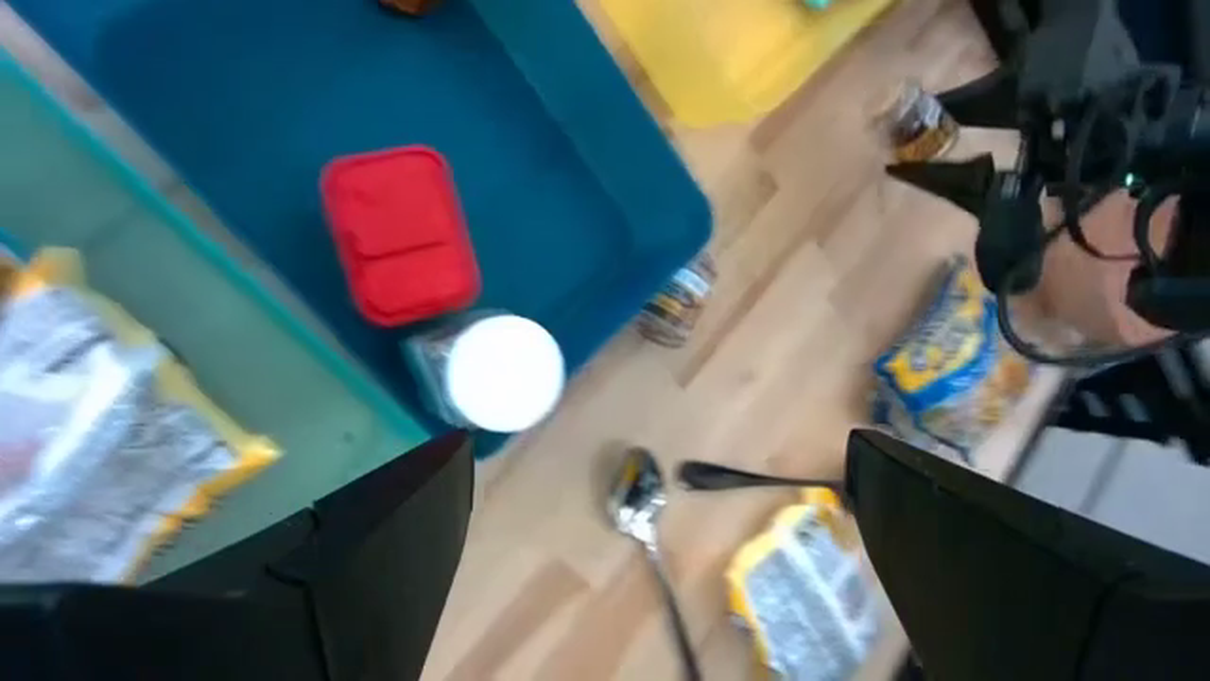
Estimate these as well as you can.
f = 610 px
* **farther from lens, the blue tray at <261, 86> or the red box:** The blue tray
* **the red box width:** 4.8 cm
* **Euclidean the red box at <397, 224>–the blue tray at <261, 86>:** 12.3 cm
